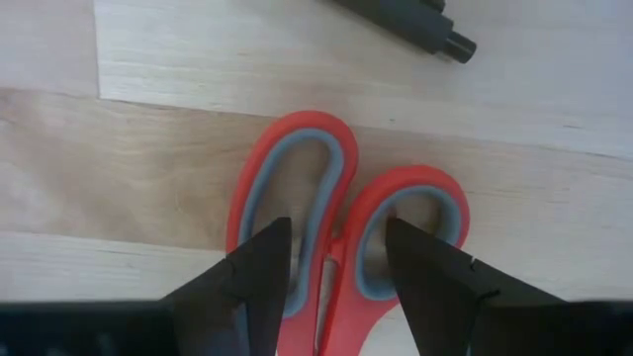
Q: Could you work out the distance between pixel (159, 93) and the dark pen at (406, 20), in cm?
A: 6.9 centimetres
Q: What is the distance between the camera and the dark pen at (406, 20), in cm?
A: 8.1 centimetres
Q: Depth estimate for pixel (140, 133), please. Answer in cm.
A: 9.4 centimetres
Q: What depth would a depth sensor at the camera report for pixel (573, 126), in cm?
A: 8.8 centimetres
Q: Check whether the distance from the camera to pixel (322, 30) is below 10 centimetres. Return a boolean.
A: True
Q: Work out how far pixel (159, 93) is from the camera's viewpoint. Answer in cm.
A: 9.0 centimetres
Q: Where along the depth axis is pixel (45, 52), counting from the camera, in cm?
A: 8.8 centimetres
